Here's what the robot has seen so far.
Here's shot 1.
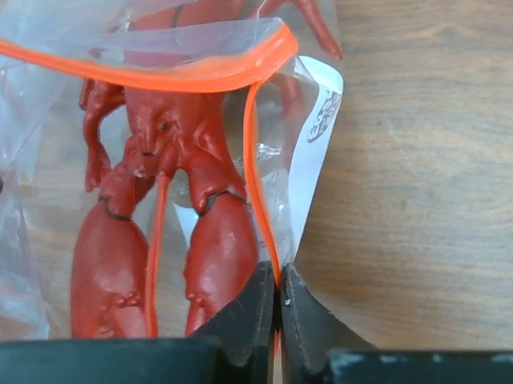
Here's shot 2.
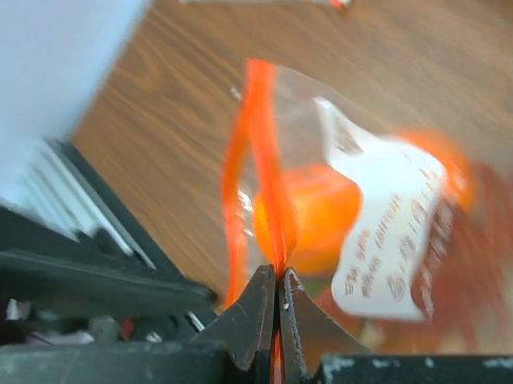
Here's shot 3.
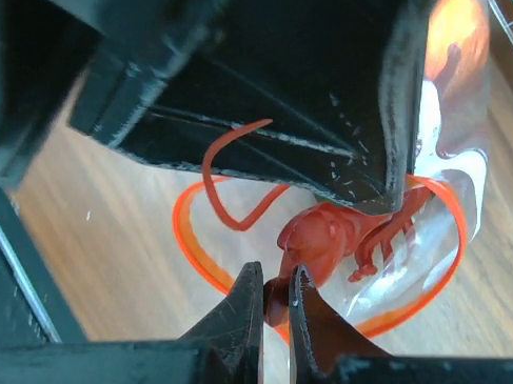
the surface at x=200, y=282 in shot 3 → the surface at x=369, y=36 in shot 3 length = 0.340 m.
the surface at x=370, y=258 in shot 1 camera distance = 0.241 m.
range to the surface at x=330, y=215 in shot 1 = 0.250 m.
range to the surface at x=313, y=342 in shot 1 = 0.076 m.
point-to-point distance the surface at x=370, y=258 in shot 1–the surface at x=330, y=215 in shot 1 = 0.035 m.
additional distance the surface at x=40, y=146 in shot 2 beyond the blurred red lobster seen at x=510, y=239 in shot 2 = 0.329 m.
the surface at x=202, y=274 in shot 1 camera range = 0.163 m.
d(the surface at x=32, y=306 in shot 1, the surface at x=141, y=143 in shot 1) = 0.220 m.
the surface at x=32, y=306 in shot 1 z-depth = 0.321 m.
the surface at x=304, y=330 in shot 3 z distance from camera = 0.084 m.
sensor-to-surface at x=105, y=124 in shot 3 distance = 0.080 m.
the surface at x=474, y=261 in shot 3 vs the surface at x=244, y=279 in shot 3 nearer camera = The surface at x=244, y=279 in shot 3.
